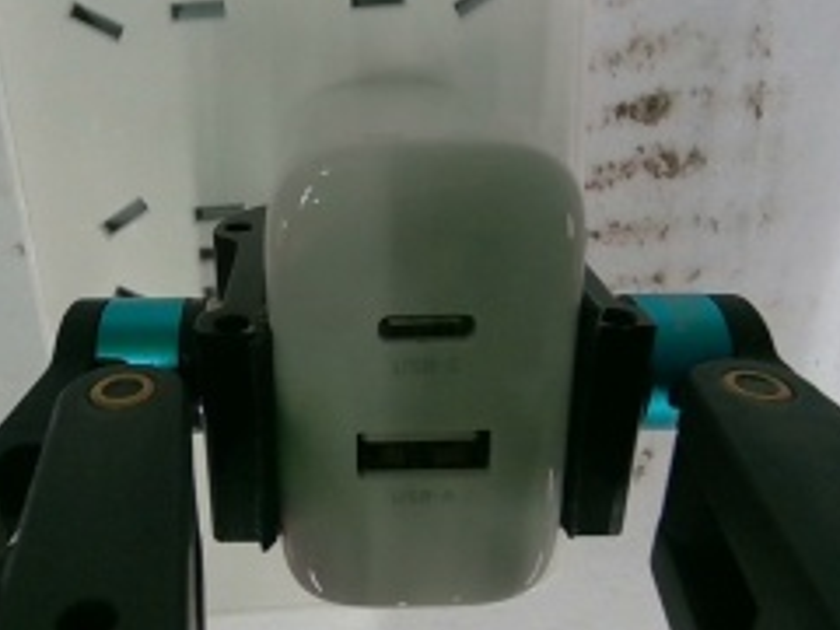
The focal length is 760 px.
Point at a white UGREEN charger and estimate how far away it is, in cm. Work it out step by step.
Pixel: (425, 229)
Endpoints: (278, 372), (568, 372)
Size in pixels = 568 - 278 = 290 px
Physical size: about 3.2 cm
Distance = focal length * physical size / size in pixels = 760 * 3.2 / 290 = 8.4 cm
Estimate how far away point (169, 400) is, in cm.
7.4
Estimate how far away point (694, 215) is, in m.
0.147
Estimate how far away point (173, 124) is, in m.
0.111
